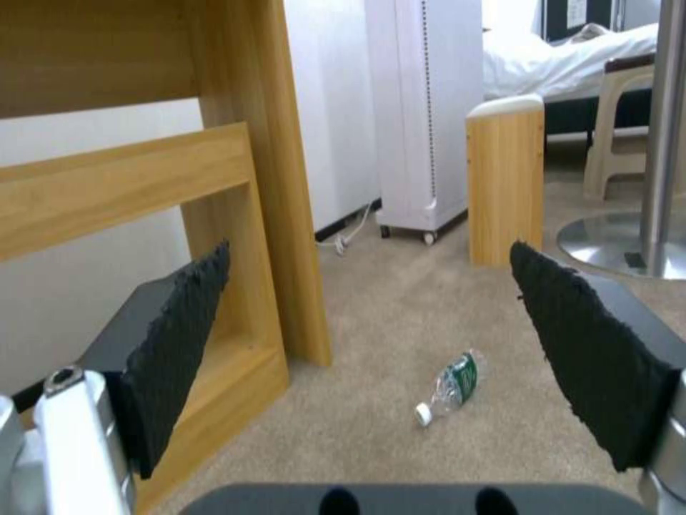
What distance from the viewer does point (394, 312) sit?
1050mm

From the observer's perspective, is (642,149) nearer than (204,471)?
No

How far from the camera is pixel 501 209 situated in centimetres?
113.4

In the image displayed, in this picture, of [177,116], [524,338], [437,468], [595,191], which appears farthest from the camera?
[595,191]

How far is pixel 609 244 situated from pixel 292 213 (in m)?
1.09

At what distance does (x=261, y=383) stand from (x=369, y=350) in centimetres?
28.7

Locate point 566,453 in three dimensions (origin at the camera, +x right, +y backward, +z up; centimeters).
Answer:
(37.1, -56.7, -24.6)

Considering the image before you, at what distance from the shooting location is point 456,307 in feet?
3.32

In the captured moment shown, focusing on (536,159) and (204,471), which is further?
(536,159)

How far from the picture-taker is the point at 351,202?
195.0cm

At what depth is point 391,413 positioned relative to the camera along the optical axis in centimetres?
71.4

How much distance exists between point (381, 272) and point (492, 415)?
0.69 meters

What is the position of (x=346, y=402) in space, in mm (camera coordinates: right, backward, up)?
(6, -765, -243)

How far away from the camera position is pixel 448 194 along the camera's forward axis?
1486 mm

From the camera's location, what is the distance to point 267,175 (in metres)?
0.82

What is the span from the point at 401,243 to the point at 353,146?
1.974 feet

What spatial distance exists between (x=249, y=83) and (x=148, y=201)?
1.061 ft

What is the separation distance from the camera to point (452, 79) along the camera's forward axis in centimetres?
141.2

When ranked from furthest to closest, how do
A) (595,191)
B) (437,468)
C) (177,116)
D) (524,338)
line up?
1. (595,191)
2. (177,116)
3. (524,338)
4. (437,468)

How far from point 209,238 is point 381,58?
35.10 inches

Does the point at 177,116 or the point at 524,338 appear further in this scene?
the point at 177,116

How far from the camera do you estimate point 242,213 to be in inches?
29.65

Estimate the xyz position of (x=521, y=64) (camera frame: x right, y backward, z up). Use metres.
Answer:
(1.120, -2.152, 0.903)
